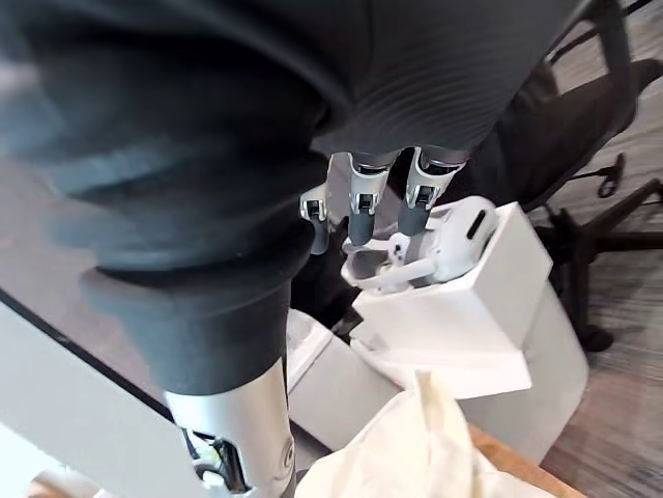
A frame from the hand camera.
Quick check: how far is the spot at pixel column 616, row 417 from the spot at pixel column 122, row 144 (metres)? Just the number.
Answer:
0.945
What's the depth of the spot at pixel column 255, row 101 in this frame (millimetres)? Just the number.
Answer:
49
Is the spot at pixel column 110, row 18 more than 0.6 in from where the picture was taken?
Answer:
yes
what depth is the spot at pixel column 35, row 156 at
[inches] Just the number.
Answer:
1.8
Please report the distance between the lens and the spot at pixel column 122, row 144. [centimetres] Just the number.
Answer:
4.5
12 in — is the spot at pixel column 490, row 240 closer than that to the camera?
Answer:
no
